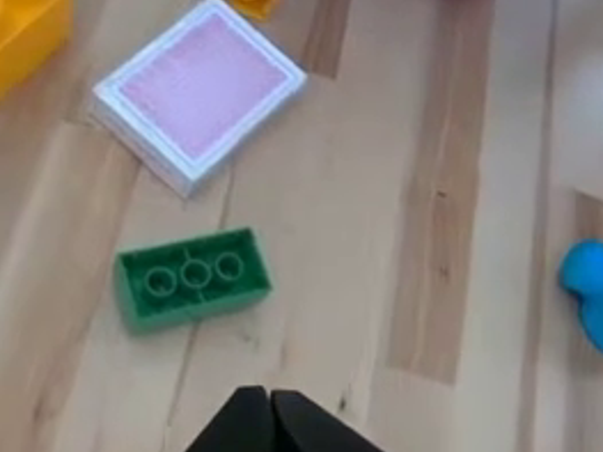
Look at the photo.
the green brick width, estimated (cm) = 3.5
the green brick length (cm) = 6.8
